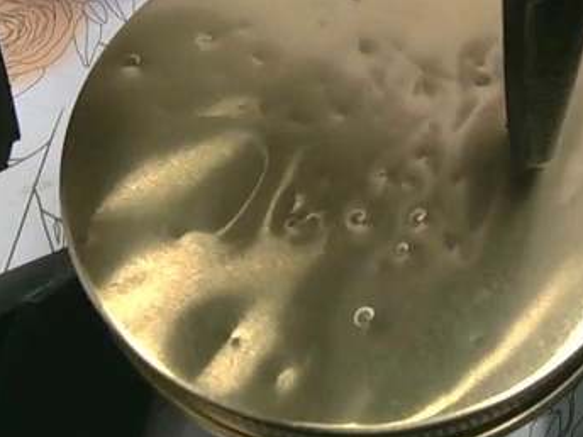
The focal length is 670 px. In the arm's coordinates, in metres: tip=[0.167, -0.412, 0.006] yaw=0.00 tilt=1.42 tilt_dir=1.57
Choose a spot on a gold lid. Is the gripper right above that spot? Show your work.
Gold lid: pixel (305, 234)
Where the gripper would land: (382, 218)
Gap right in the image: about -0.010 m
Gap up in the image: about -0.030 m
Image right, in the arm's axes = (cos(yaw), sin(yaw)) = (cos(0.00), sin(0.00)) = (1.000, 0.000)
Image up, in the arm's axes = (-sin(yaw), cos(yaw)) = (0.000, 1.000)
Move = gap right * image right + gap up * image up = -0.010 * (1.000, 0.000) + (-0.030) * (0.000, 1.000) = (-0.010, -0.030) m
Target = tip + move = (0.167, -0.412) + (-0.010, -0.030) = (0.157, -0.442) m
Distance to move = sqrt((-0.010)^2 + (-0.030)^2) = 0.032 m
Lined up (within 0.02 m)? 0.032 >= 0.02, so no
